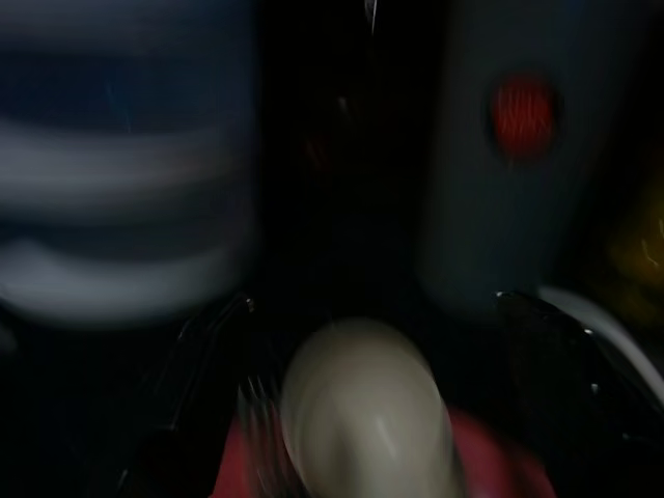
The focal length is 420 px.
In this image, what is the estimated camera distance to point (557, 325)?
8.4 cm

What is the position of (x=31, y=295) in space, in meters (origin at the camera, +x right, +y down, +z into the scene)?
(-0.201, 0.032, 0.277)

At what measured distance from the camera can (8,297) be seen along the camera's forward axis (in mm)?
276

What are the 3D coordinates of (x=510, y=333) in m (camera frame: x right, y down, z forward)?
(0.040, 0.020, 0.096)

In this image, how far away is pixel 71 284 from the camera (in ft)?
0.923

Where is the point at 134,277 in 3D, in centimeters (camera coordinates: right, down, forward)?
(-13.9, 2.2, 29.1)

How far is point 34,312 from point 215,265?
0.121m

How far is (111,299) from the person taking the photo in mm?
288

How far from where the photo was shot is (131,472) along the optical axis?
5.8 centimetres

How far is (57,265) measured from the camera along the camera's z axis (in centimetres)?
27.7

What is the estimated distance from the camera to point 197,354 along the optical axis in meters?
0.076

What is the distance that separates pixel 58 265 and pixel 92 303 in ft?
0.109

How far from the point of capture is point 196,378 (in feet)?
0.237

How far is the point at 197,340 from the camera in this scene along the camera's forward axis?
3.12 inches
